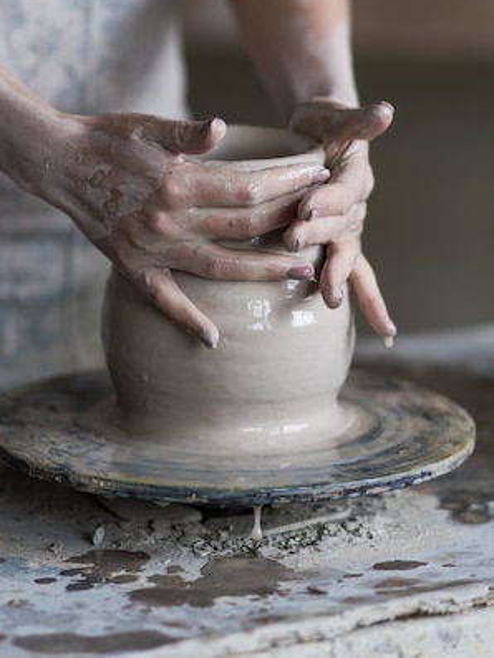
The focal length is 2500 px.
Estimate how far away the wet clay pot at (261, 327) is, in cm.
152.0
